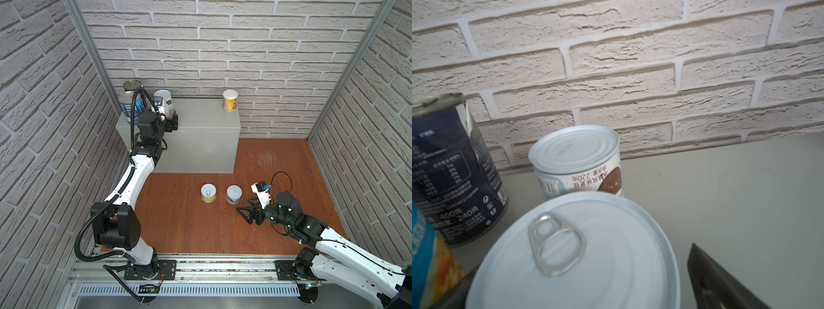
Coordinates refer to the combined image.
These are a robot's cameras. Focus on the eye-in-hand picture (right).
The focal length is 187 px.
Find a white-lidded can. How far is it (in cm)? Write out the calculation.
Position in the image: (575, 152)
Opposite edges: (531, 164), (620, 159)
Size in the image = sqrt((620 - 531)^2 + (164 - 159)^2) = 89 px
Actual size: about 6.8 cm
Depth = focal length * actual size / size in the image = 187 * 6.8 / 89 = 14.3 cm
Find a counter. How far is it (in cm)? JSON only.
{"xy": [739, 196], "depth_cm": 16.7}
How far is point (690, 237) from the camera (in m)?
0.140
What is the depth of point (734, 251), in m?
0.127
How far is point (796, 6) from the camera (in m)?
0.267
